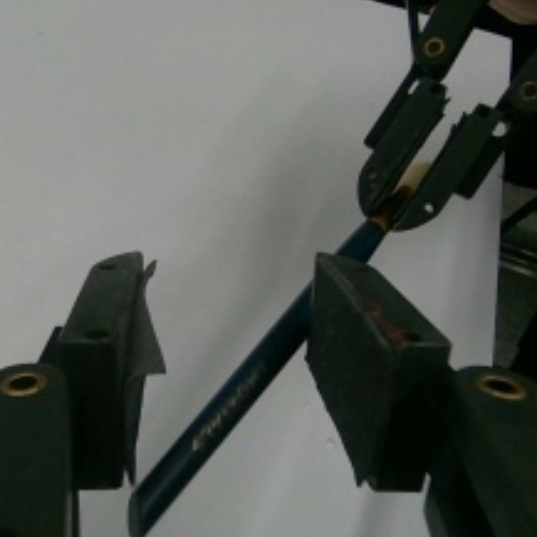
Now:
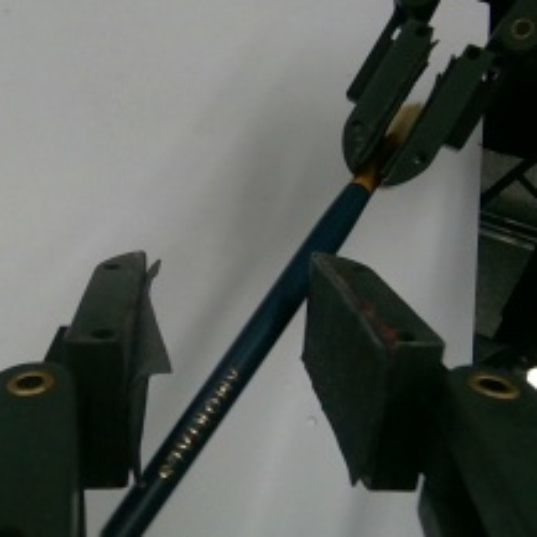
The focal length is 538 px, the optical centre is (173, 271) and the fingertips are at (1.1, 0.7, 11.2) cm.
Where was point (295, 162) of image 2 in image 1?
[318, 190]
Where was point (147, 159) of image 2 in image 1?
[168, 181]
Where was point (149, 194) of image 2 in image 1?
[169, 215]
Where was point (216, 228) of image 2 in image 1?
[234, 251]
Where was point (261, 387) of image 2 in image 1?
[273, 407]
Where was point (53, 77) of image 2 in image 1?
[81, 99]
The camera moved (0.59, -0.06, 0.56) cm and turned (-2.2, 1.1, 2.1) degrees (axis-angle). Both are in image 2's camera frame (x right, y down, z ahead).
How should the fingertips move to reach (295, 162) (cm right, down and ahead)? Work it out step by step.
Same point in image 1: (318, 190)
Lens distortion: small
Without the rotation = (318, 190) rotated by (2.2, -1.1, -2.1) degrees = (304, 164)
Parallax in x = 304 - 295 = 9 px, too small to triangulate
Depth ≈ 28.2 cm
Right of the camera = (x - centre x) · depth / focal length = (295 - 173) · 28.2 / 538 = 6.4 cm
Down from the camera = (y - centre y) · depth / focal length = (162 - 271) · 28.2 / 538 = -5.7 cm
From the fingertips = (right, down, depth) - fingertips = (6.4, -5.7, 28.2) - (1.1, 0.7, 11.2) = (5.3, -6.4, 17.0) cm
Is that point where the fingertips would close? no
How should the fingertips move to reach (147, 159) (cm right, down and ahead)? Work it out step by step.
Same point in image 1: (168, 181)
Lens distortion: small
Without the rotation = (168, 181) rotated by (2.2, -1.1, -2.1) degrees = (154, 160)
Parallax in x = 154 - 147 = 7 px, too small to triangulate
Depth ≈ 27.2 cm
Right of the camera = (x - centre x) · depth / focal length = (147 - 173) · 27.2 / 538 = -1.3 cm
Down from the camera = (y - centre y) · depth / focal length = (159 - 271) · 27.2 / 538 = -5.7 cm
From the fingertips = (right, down, depth) - fingertips = (-1.3, -5.7, 27.2) - (1.1, 0.7, 11.2) = (-2.4, -6.4, 16.0) cm
Is that point where the fingertips would close? no
